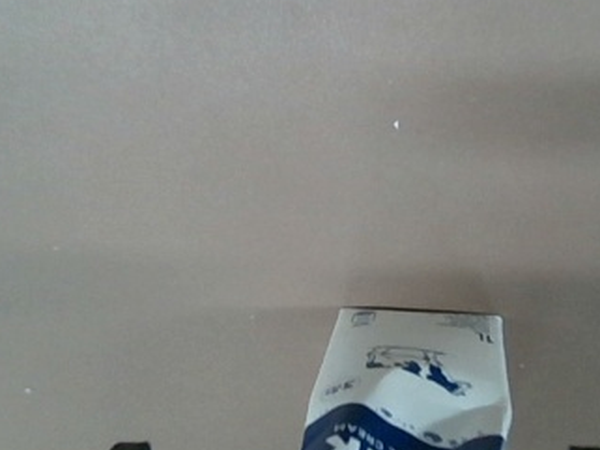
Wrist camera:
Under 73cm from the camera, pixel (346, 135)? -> yes
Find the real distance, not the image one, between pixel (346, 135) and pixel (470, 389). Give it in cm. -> 13cm
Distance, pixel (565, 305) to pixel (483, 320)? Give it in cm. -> 4cm
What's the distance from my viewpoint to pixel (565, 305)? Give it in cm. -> 32cm
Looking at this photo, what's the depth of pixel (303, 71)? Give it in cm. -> 32cm
